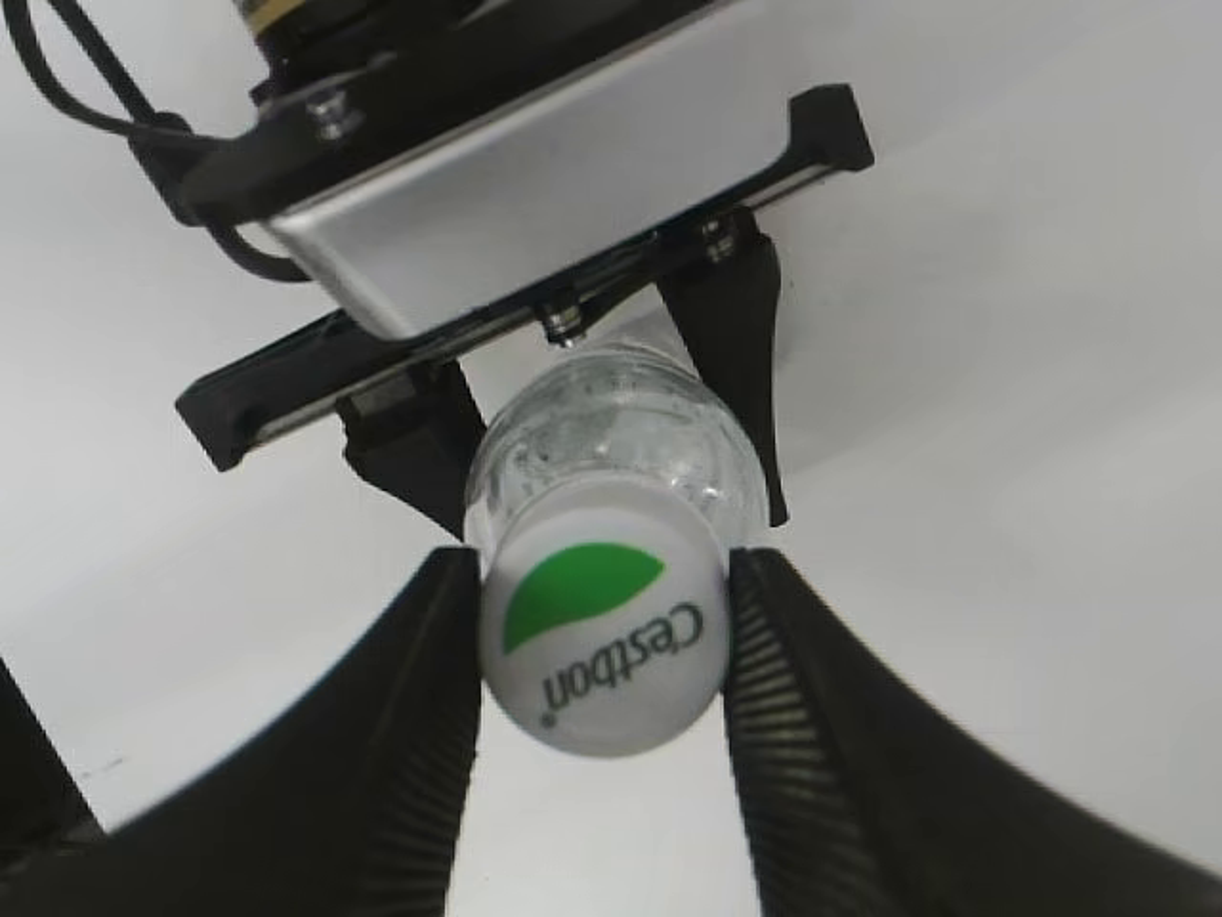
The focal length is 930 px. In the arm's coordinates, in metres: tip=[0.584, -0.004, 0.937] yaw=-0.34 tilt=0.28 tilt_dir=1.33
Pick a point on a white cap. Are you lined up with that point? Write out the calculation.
White cap: at (602, 648)
Spot straight below the gripper: (606, 619)
Offset right in the image ~ -0.001 m
Offset up in the image ~ 0.001 m
Image right, in the arm's axes = (cos(yaw), sin(yaw)) = (cos(-0.34), sin(-0.34)) = (0.943, -0.333)
Image up, in the arm's axes = (-sin(yaw), cos(yaw)) = (0.333, 0.943)
Move = offset right * image right + offset up * image up = -0.001 * (0.943, -0.333) + 0.001 * (0.333, 0.943) = (-0.001, 0.001) m
Goal = tip + move = (0.584, -0.004) + (-0.001, 0.001) = (0.583, -0.003) m
Length of the move = sqrt((-0.001)**2 + 0.001**2) = 0.001 m
Lined up (within 0.02 m)? 0.001 < 0.02, so yes
